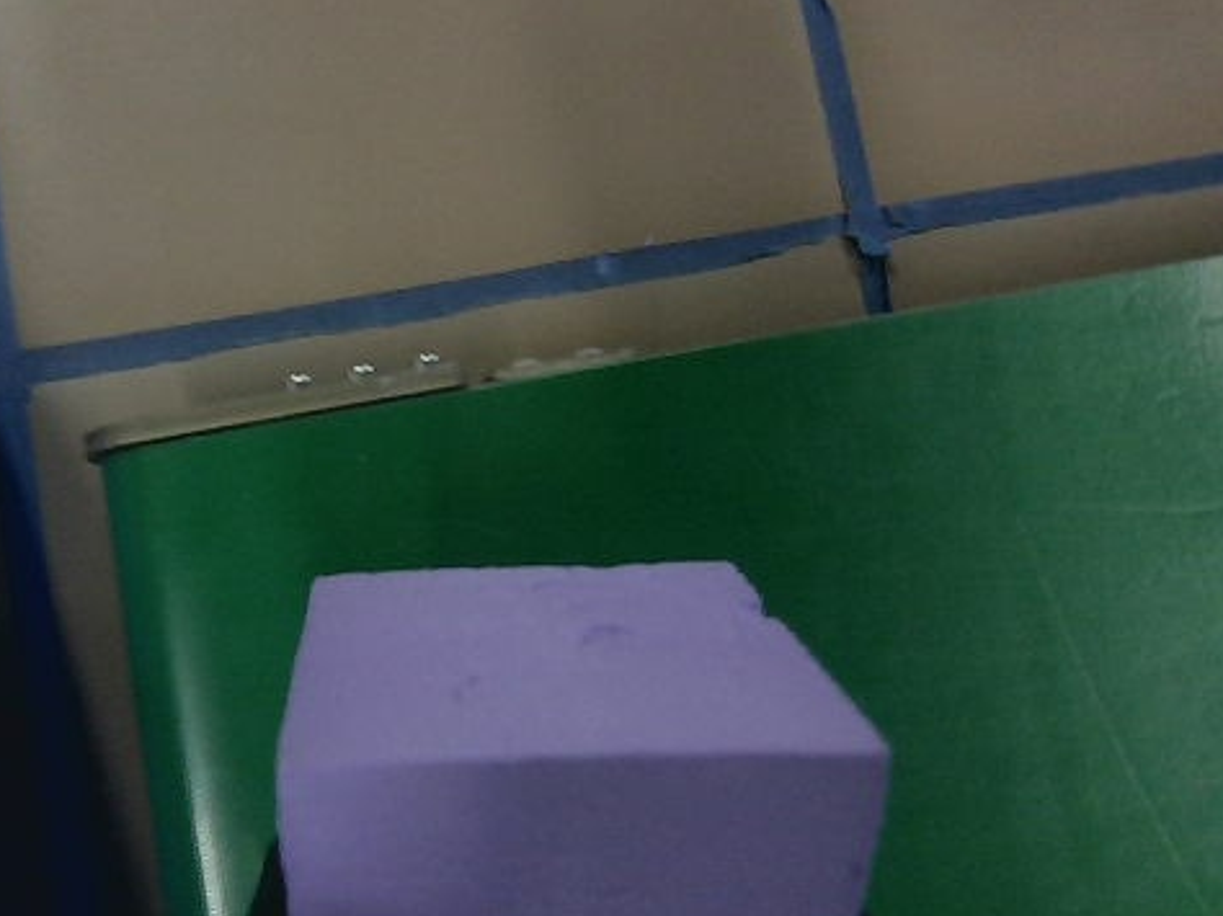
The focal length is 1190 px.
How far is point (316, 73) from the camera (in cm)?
33.6
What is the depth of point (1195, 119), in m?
0.356
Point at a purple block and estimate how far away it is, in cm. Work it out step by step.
Position in the image: (579, 793)
Edge pixels: (282, 825), (878, 825)
Apparent size = 878 - 282 = 596 px
Actual size: about 5.7 cm
Distance = focal length * actual size / apparent size = 1190 * 5.7 / 596 = 11.4 cm
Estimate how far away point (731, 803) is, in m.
0.113
